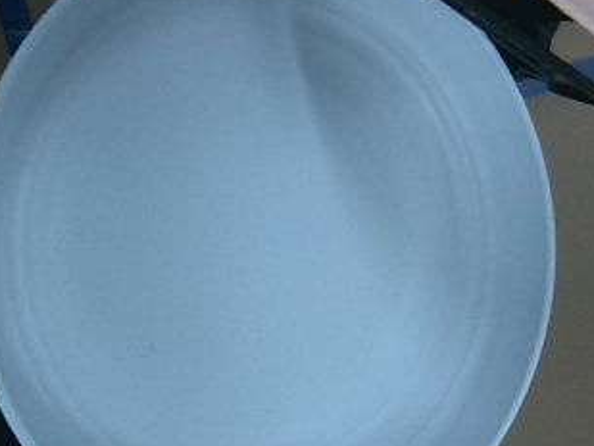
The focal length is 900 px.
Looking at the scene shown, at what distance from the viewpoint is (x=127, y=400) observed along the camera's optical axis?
0.993 feet

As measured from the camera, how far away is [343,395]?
33.1 centimetres

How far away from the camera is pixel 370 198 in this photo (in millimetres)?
325

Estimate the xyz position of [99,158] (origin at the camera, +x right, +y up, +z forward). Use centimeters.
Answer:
(-6.4, 2.1, 29.0)

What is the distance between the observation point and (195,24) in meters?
0.288

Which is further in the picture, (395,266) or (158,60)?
(395,266)

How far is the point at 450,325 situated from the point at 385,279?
0.029 meters

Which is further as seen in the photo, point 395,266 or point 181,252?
point 395,266

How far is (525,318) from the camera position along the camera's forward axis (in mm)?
322

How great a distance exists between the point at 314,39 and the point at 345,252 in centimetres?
7.8

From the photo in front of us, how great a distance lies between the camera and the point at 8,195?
271mm

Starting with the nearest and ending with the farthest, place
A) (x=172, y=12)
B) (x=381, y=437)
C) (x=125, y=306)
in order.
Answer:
(x=172, y=12) < (x=125, y=306) < (x=381, y=437)

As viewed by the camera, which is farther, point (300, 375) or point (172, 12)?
point (300, 375)

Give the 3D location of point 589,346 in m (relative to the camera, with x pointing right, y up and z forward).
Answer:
(0.132, -0.056, 0.415)

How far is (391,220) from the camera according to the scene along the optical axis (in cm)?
33.0

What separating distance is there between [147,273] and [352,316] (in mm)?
78

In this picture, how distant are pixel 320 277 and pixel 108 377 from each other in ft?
0.273

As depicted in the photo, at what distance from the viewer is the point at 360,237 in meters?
0.329

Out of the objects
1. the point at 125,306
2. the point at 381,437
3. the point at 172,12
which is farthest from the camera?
the point at 381,437

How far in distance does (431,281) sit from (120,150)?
0.404 ft

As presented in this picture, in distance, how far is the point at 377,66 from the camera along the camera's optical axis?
30.6 cm

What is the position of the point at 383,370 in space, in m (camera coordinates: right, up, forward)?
(0.032, -0.054, 0.333)

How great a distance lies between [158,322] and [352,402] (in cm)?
7.8
